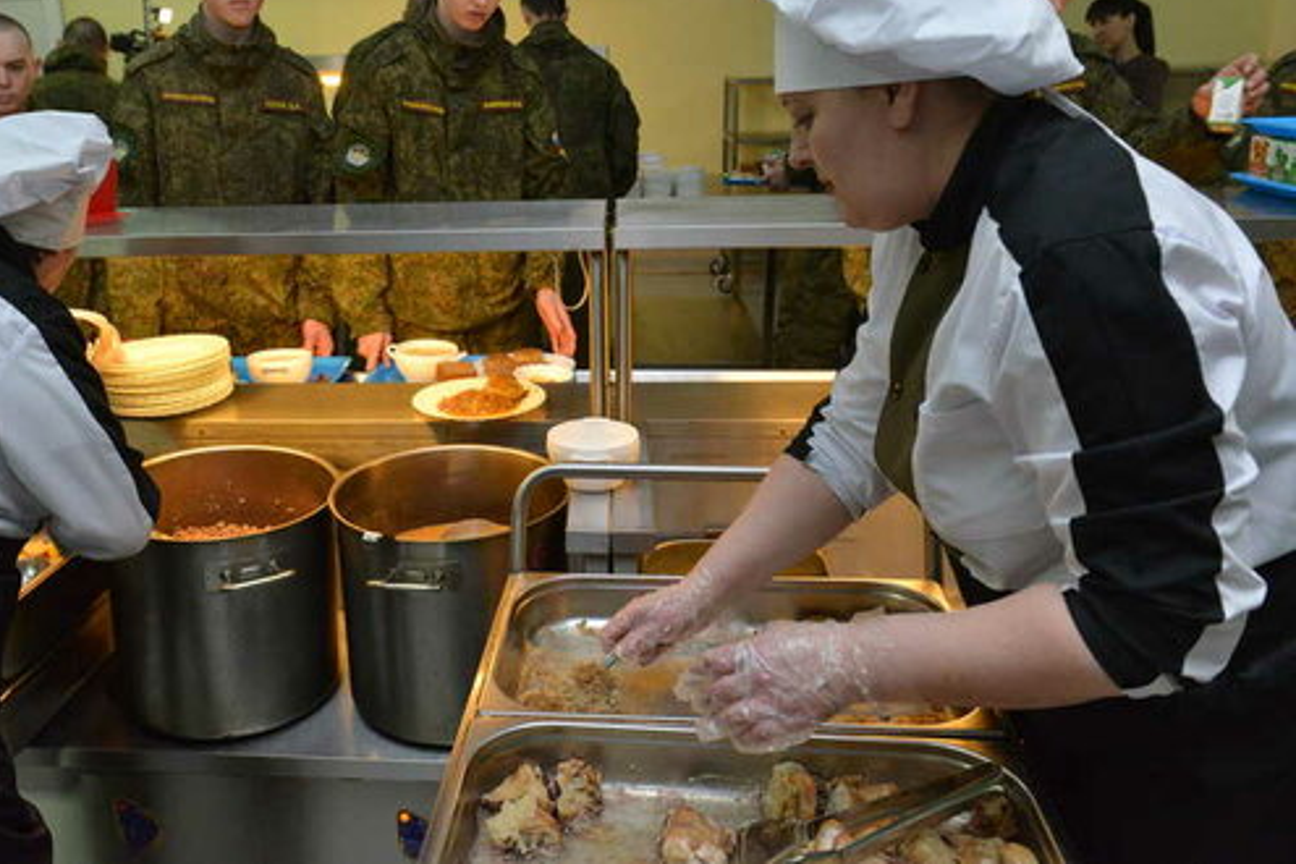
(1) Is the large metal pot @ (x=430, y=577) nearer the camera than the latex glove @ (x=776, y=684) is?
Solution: No.
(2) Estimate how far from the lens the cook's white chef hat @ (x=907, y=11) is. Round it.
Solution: Approximately 1.2 m.
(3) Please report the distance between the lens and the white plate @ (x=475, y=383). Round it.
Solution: Approximately 2.4 m.
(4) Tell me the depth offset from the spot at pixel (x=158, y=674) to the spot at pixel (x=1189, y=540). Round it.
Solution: Approximately -0.9 m.
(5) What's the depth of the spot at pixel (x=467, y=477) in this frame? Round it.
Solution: Approximately 2.2 m.
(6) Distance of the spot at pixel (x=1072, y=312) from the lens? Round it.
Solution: Approximately 1.2 m.
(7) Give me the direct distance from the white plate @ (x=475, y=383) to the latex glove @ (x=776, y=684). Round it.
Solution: Approximately 1.2 m.
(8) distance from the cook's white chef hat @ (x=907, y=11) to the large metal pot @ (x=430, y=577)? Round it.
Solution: Approximately 1.0 m.
